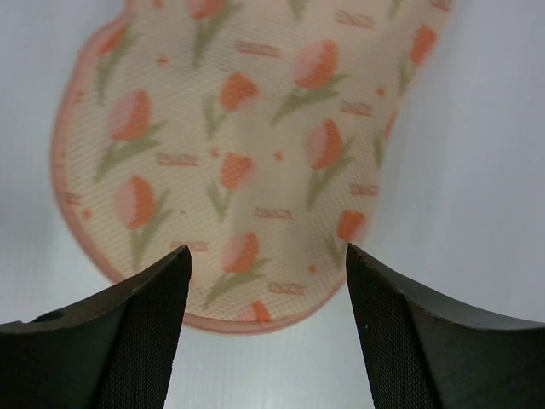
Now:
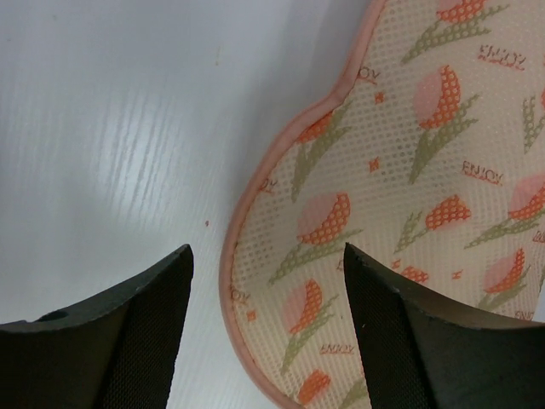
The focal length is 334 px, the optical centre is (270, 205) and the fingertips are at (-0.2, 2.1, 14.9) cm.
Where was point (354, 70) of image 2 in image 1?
out of view
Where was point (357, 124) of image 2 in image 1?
[144, 30]
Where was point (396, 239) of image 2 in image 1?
[202, 125]
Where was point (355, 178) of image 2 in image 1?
[149, 75]
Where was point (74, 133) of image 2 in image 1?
out of view
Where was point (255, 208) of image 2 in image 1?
[71, 118]
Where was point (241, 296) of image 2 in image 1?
[73, 197]
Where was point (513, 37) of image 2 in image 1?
out of view
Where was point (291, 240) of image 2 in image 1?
[106, 140]
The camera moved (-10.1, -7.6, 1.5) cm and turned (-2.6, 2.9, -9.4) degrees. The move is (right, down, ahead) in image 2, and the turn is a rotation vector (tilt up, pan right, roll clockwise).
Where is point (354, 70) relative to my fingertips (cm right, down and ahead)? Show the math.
In image 1: out of view, so can't triangulate
Depth by eye: about 15.6 cm
Right of the camera = (x - centre x) * depth / focal length = (354 - 270) * 15.6 / 334 = 3.9 cm
Down from the camera = (y - centre y) * depth / focal length = (70 - 205) * 15.6 / 334 = -6.3 cm
From the fingertips = (right, down, depth) - fingertips = (3.9, -6.3, 15.6) - (-0.2, 2.1, 14.9) = (4.1, -8.4, 0.7) cm
Would closing now pinch that exact spot? no
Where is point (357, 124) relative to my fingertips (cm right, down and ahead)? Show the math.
In image 1: (144, 30)
Lens distortion: small
Without the rotation = (144, 30) rotated by (2.6, -2.9, 9.4) degrees = (154, -14)
Shift in x = 154 - 357 = -203 px
Pixels from centre = 154 - 270 = -116 px
Depth = (focal length * move right - pixels from centre * move ahead) / shift = (334 * (-10.1) - (-116) * 1.5) / (-203) = (-3373.4 - (-174)) / (-203) = -3199.4 / (-203) = 15.8 cm
Right of the camera = (x - centre x) * depth / focal length = (357 - 270) * 15.8 / 334 = 4.1 cm
Down from the camera = (y - centre y) * depth / focal length = (124 - 205) * 15.8 / 334 = -3.8 cm
From the fingertips = (right, down, depth) - fingertips = (4.1, -3.8, 15.8) - (-0.2, 2.1, 14.9) = (4.3, -5.9, 0.9) cm
Would closing now pinch that exact spot? no
